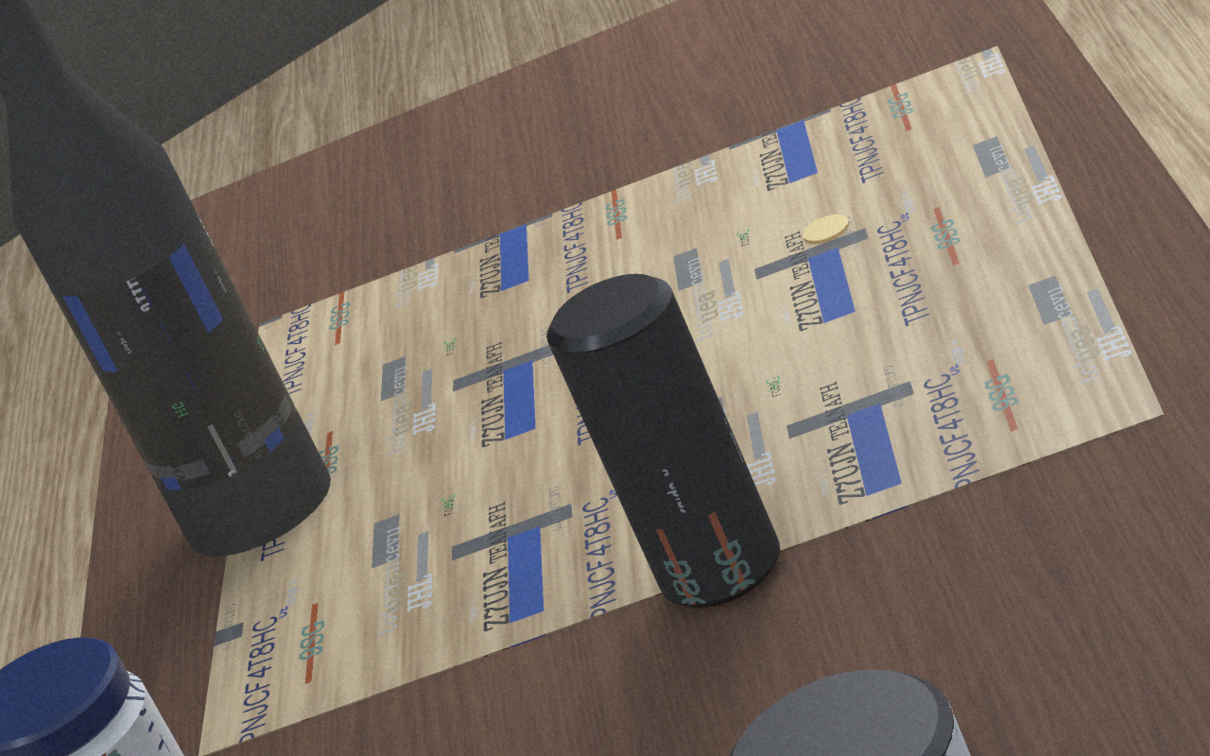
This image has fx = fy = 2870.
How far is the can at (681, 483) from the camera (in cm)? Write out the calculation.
Actual span ≈ 14.0 cm
Opposite edges: (596, 284), (731, 600)
Span in pixels = √((731 - 596)² + (600 - 284)²) = 344 px
Distance = focal length × actual span / span in pixels = 2870 × 14.0 / 344 = 116.8 cm
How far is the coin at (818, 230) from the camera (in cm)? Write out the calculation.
Actual span ≈ 2.3 cm
Opposite edges: (803, 237), (847, 220)
Span in pixels = √((847 - 803)² + (237 - 220)²) = 47 px
Distance = focal length × actual span / span in pixels = 2870 × 2.3 / 47 = 140.4 cm
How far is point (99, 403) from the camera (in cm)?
313.8
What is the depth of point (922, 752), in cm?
97.8
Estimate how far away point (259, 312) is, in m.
1.601
